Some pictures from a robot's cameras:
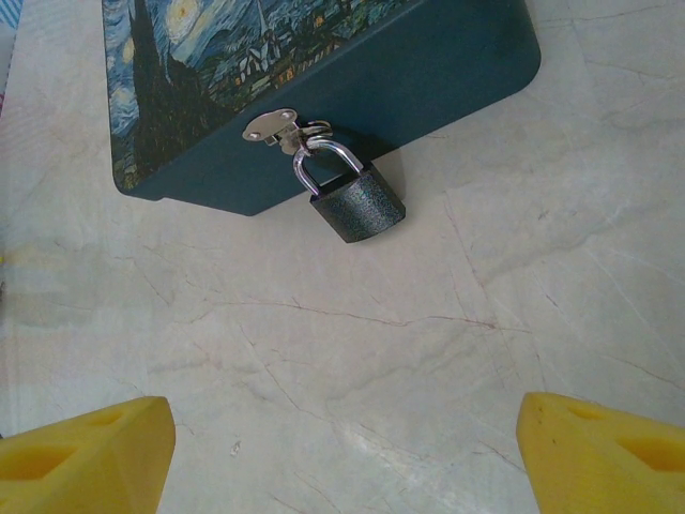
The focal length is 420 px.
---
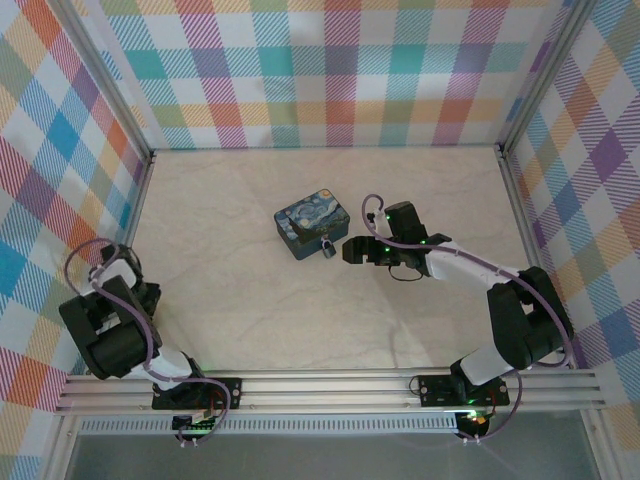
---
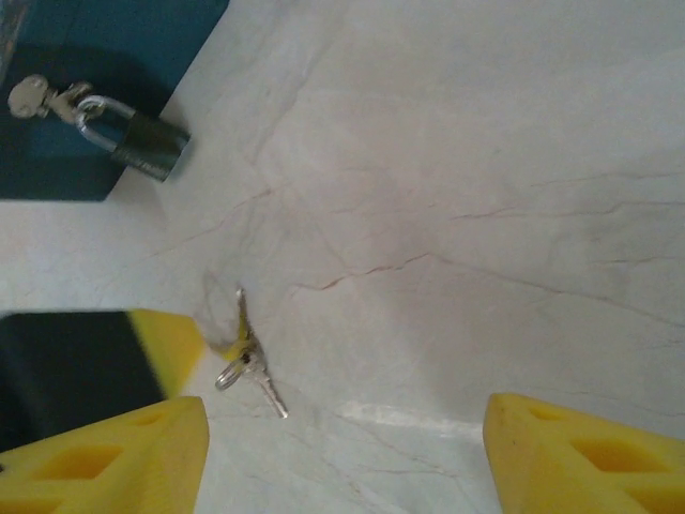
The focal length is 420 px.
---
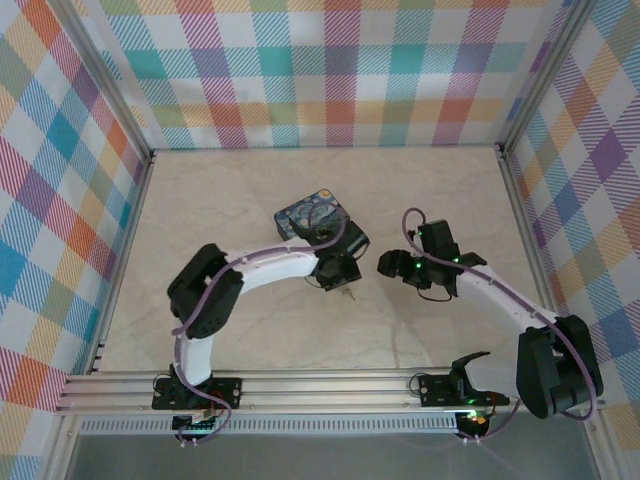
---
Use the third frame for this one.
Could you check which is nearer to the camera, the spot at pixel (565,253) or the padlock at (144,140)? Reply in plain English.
Comparing the spot at pixel (565,253) with the padlock at (144,140), the nearer to the camera is the spot at pixel (565,253).

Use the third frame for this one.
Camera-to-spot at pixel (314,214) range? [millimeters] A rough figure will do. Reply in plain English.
The camera sees the spot at pixel (314,214) at a depth of 185 millimeters.

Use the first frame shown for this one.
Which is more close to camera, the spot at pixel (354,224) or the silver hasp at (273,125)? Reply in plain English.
Between the silver hasp at (273,125) and the spot at pixel (354,224), the nearer to the camera turns out to be the silver hasp at (273,125).

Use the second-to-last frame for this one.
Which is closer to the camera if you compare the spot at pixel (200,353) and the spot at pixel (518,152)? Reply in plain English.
Between the spot at pixel (200,353) and the spot at pixel (518,152), the one that comes first in depth is the spot at pixel (518,152).

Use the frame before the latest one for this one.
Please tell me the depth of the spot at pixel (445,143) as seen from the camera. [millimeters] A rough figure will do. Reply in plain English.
By my estimate, the spot at pixel (445,143) is 151 millimeters from the camera.

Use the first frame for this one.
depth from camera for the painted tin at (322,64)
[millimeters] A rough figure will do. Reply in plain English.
The painted tin at (322,64) has a depth from the camera of 124 millimeters.

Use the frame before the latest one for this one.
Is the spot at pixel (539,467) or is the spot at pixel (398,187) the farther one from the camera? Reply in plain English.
Of the spot at pixel (539,467) and the spot at pixel (398,187), the one sitting further away is the spot at pixel (398,187).

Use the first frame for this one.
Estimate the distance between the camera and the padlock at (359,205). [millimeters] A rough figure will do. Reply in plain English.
From where the picture was taken, the padlock at (359,205) is about 175 millimeters away.

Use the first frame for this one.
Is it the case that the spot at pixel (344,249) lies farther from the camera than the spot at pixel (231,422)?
No

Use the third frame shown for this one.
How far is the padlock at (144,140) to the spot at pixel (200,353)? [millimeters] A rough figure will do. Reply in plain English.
The estimated distance from the spot at pixel (200,353) to the padlock at (144,140) is 116 millimeters.

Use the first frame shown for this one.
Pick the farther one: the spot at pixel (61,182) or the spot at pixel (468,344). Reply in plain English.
Between the spot at pixel (61,182) and the spot at pixel (468,344), the more distant from the lens is the spot at pixel (61,182).

